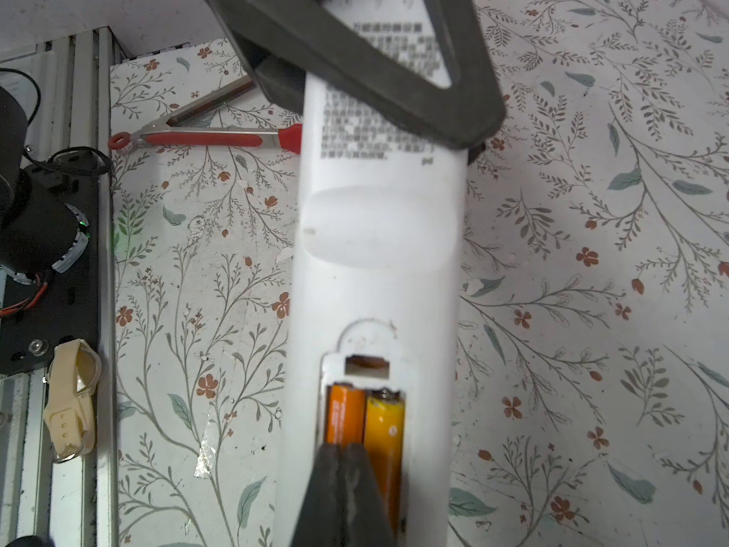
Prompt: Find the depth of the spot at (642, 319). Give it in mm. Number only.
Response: 289

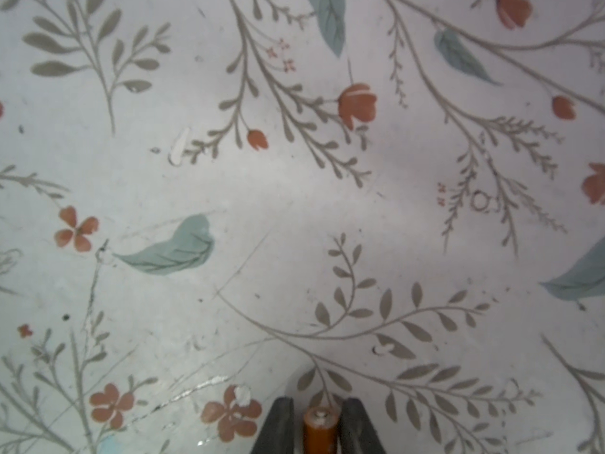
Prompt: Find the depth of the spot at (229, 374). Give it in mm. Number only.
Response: 97

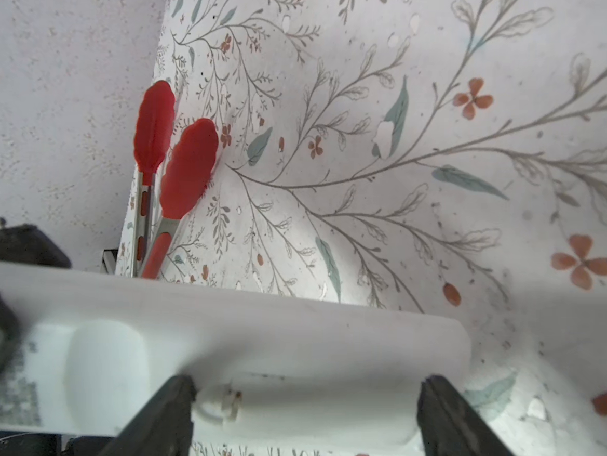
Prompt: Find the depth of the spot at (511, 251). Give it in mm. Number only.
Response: 117

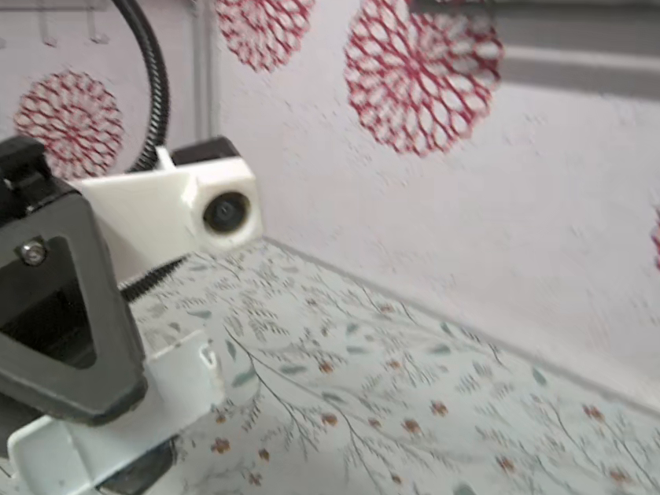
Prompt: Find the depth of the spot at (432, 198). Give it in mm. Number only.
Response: 700

